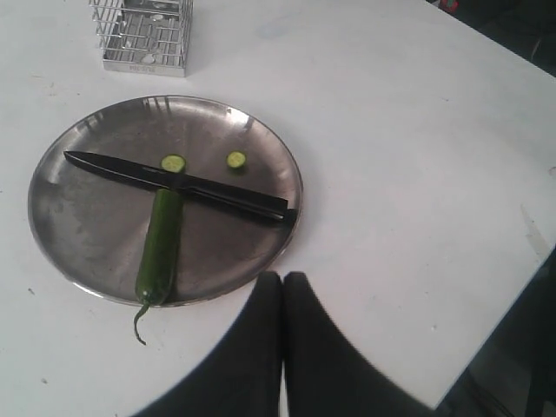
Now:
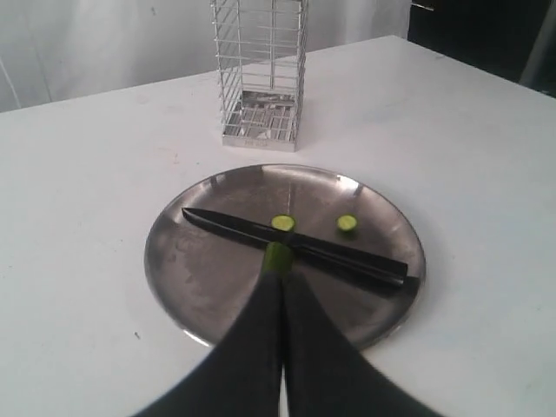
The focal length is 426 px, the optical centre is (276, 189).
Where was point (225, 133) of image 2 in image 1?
[106, 57]
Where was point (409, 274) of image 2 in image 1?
[289, 207]
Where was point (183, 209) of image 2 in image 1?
[66, 153]
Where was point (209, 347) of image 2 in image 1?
[102, 297]
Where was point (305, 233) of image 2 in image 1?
[195, 174]
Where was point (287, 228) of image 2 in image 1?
[178, 170]
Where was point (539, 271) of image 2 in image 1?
[398, 194]
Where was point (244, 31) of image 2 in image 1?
out of view
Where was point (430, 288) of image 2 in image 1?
[307, 218]
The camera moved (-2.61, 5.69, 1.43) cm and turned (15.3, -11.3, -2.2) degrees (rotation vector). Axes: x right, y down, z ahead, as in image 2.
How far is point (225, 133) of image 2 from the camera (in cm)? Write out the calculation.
In image 1: (106, 57)
Lens distortion: small
With the camera's turn undone = (106, 57) rotated by (-15.3, 11.3, 2.2) degrees = (205, 175)
Shift in y = 175 - 133 = 42 px
Pixels from centre = 175 - 189 = -14 px
Depth = (focal length * move down - pixels from centre * move ahead) / shift = (426 * 5.69 - (-14) * 1.43) / 42 = (2423.94 - (-20.02)) / 42 = 2443.96 / 42 = 58.2 cm
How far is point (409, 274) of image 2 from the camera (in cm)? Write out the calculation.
In image 1: (289, 207)
Lens distortion: small
With the camera's turn undone = (289, 207) rotated by (-15.3, 11.3, 2.2) degrees = (375, 330)
Shift in y = 330 - 274 = 56 px
Pixels from centre = 330 - 189 = 141 px
Depth = (focal length * move down - pixels from centre * move ahead) / shift = (426 * 5.69 - 141 * 1.43) / 56 = (2423.94 - 201.63) / 56 = 2222.31 / 56 = 39.7 cm
